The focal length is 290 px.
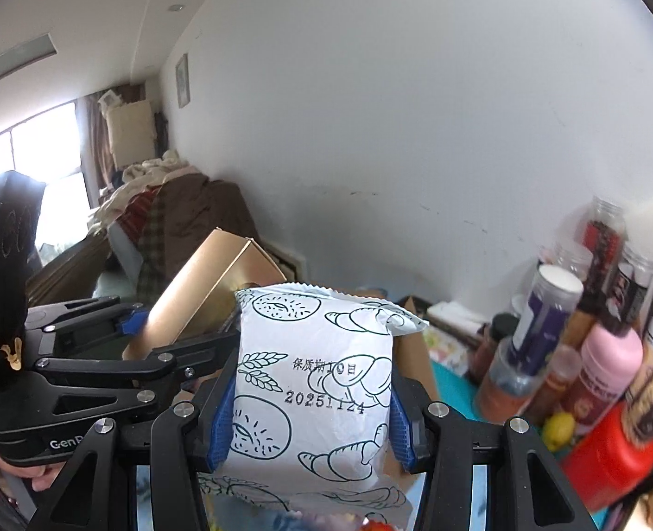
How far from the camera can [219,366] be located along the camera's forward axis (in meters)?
0.12

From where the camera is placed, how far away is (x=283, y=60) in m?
0.71

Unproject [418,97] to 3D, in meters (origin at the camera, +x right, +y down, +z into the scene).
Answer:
(0.179, -0.322, 0.460)

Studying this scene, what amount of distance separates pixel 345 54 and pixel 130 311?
68.3 centimetres

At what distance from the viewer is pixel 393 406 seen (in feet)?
0.27

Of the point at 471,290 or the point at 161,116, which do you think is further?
the point at 161,116

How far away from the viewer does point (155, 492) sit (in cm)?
3.7

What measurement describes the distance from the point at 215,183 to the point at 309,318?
2.943 feet

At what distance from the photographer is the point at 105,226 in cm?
140.1

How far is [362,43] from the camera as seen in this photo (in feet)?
1.61

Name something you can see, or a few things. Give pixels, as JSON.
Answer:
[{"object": "lemon", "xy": [559, 430]}, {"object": "red canister", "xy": [605, 462]}, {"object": "pink bottle", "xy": [605, 369]}]

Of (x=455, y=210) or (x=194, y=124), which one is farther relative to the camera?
(x=194, y=124)

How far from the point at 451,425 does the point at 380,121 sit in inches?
23.84

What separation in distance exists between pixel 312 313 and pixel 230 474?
0.06 metres

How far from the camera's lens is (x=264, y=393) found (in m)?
0.08

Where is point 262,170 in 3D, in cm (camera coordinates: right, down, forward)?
(-24.0, -36.0, 102.1)

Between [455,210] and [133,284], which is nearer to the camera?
[455,210]

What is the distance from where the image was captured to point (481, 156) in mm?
410
